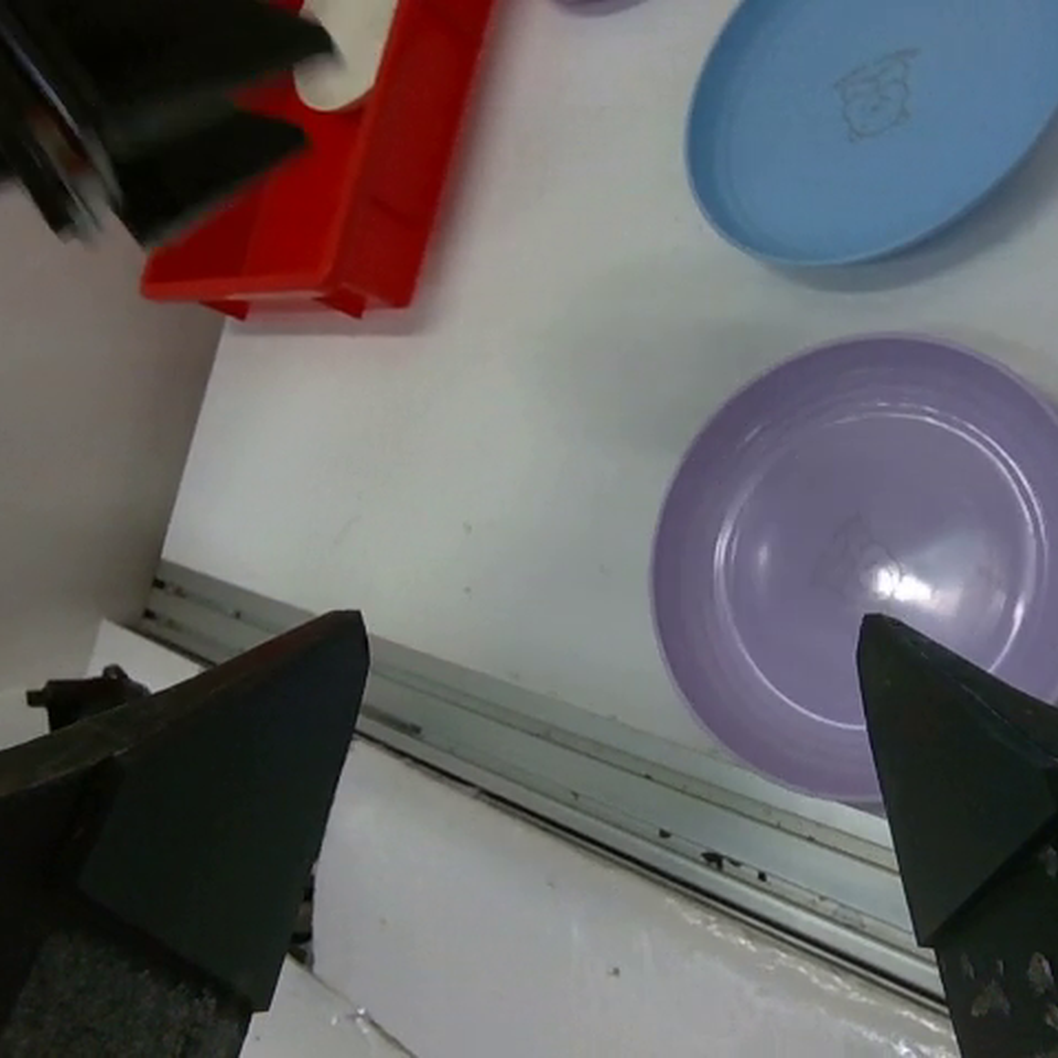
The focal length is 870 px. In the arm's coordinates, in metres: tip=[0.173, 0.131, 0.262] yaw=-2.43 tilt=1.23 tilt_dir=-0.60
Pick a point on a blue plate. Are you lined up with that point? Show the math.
Blue plate: pixel (854, 122)
Where the gripper would land if it went straight down: (1000, 710)
Gap right in the image ≈ -0.038 m
Gap up in the image ≈ 0.287 m
Image right, in the arm's axes = (cos(yaw), sin(yaw)) = (cos(-2.43), sin(-2.43)) = (-0.757, -0.653)
Image up, in the arm's axes = (-sin(yaw), cos(yaw)) = (0.653, -0.757)
Move = gap right * image right + gap up * image up = -0.038 * (-0.757, -0.653) + 0.287 * (0.653, -0.757) = (0.216, -0.192) m
Target = tip + move = (0.173, 0.131) + (0.216, -0.192) = (0.389, -0.061) m
Length of the move = sqrt(0.216^2 + (-0.192)^2) = 0.289 m
Lined up (within 0.02 m)? 0.289 >= 0.02, so no
